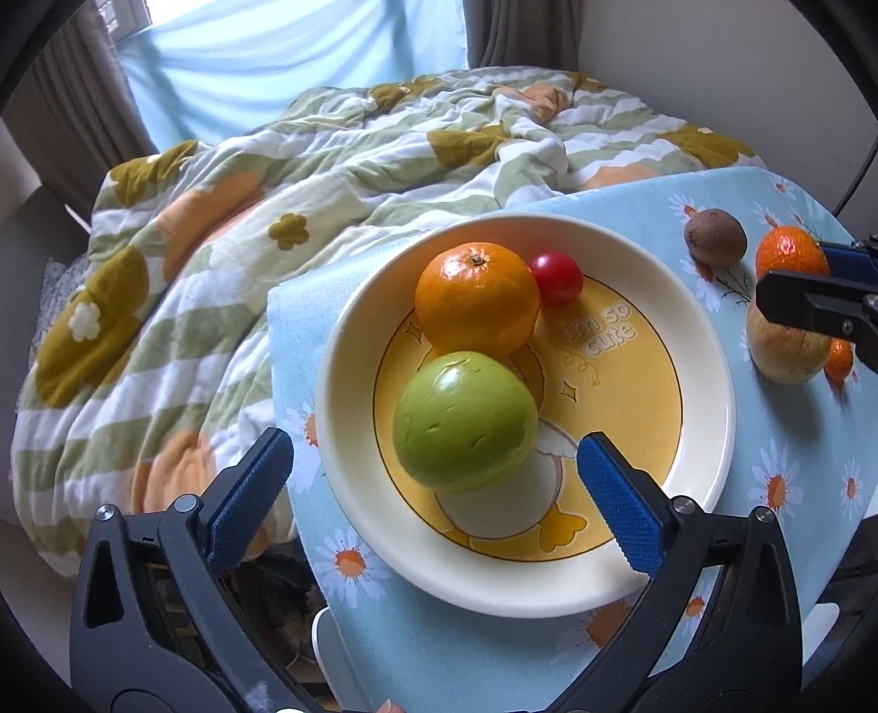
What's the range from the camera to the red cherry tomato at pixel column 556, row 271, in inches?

About 6.6 inches.

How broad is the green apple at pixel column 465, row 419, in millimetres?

About 51 millimetres.

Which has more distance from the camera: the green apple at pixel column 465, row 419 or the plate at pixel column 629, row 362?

The plate.

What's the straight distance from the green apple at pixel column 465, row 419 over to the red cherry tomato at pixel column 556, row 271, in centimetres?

About 10.0 centimetres.

